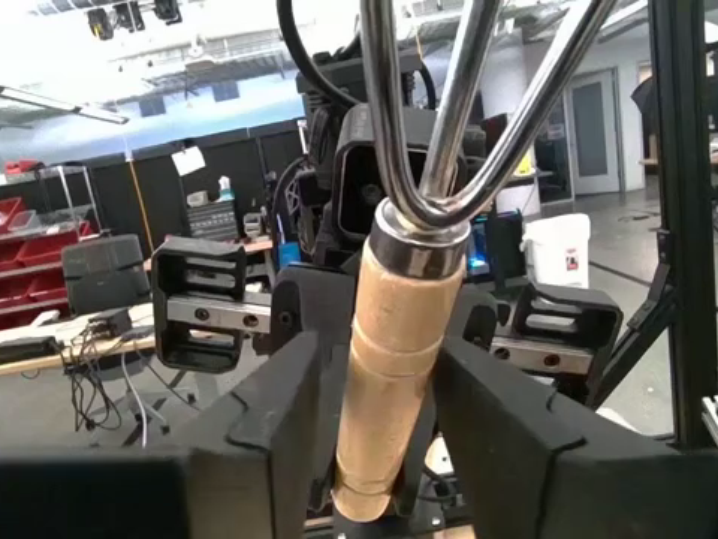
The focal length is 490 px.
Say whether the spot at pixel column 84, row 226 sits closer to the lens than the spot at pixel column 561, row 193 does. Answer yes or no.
yes

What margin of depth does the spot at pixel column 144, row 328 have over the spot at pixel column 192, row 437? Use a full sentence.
From the camera, the spot at pixel column 144, row 328 is more distant than the spot at pixel column 192, row 437 by 6.0 feet.

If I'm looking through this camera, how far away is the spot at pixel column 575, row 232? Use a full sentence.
From the lens, the spot at pixel column 575, row 232 is about 12.0 feet away.

